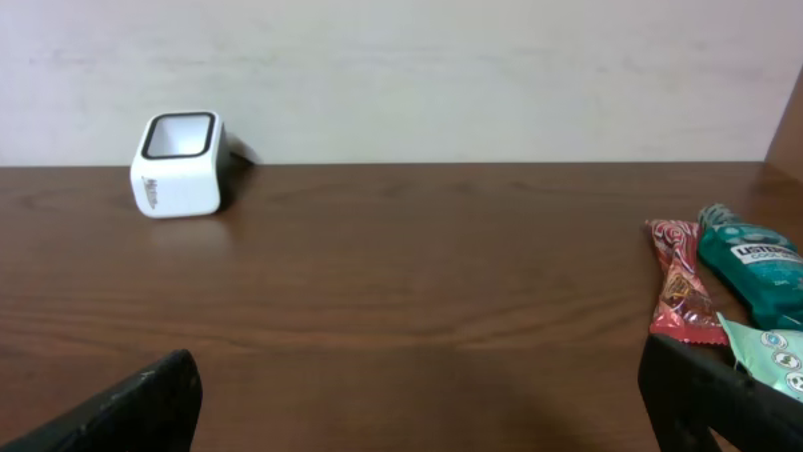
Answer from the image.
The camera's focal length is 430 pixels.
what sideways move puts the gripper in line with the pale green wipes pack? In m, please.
Right 0.239 metres.
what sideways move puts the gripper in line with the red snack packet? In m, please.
Right 0.207 metres.
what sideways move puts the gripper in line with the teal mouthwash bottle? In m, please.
Right 0.290 metres.
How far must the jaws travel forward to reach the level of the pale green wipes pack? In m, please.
Roughly 0.141 metres.
